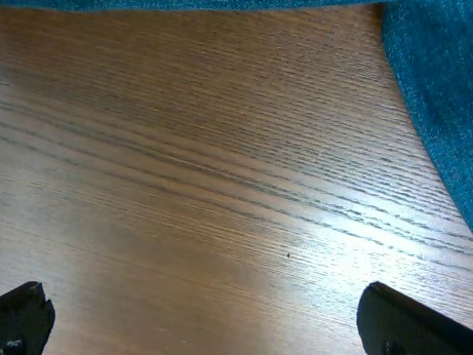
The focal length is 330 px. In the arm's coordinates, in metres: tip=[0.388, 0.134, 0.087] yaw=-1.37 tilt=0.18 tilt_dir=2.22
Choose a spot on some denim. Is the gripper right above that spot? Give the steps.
Denim: pixel (458, 37)
Going straight down, the gripper lands at: (233, 158)
Offset right in the image ≈ 0.085 m
Offset up in the image ≈ 0.062 m
Image right, in the arm's axes = (cos(yaw), sin(yaw)) = (cos(-1.37), sin(-1.37)) = (0.199, -0.980)
Image up, in the arm's axes = (-sin(yaw), cos(yaw)) = (0.980, 0.199)
Move = offset right × image right + offset up × image up = 0.085 × (0.199, -0.980) + 0.062 × (0.980, 0.199) = (0.078, -0.071) m
Target = tip + move = (0.388, 0.134) + (0.078, -0.071) = (0.466, 0.063) m
Distance to move = √(0.078² + (-0.071)²) = 0.105 m
Lined up (within 0.02 m)? 0.105 ≥ 0.02, so no
